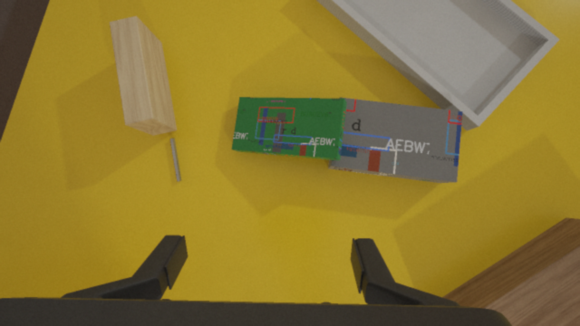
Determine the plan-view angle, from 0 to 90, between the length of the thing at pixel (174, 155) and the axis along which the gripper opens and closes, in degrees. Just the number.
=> 77
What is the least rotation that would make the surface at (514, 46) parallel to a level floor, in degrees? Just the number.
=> 0
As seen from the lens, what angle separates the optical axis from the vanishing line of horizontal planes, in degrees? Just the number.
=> 84
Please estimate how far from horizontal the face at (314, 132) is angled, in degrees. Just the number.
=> 18
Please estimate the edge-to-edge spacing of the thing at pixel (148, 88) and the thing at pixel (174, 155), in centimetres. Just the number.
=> 0.7
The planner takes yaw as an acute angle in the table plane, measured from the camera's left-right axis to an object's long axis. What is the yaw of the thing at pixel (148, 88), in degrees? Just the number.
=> 78
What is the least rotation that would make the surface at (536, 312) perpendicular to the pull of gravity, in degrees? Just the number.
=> 0
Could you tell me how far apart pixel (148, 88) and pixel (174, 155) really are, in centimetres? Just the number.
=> 6.4
